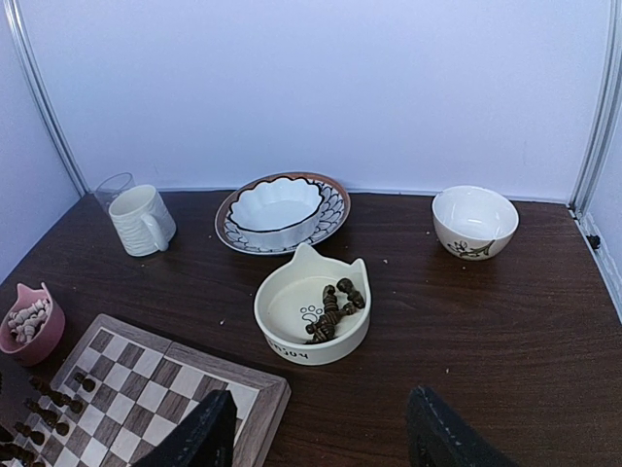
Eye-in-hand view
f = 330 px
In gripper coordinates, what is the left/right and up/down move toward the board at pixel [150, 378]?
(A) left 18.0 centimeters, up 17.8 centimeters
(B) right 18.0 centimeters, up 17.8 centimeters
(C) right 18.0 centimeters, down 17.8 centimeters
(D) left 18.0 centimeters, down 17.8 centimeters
D
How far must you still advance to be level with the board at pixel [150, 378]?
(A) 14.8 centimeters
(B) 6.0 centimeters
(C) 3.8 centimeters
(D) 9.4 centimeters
A
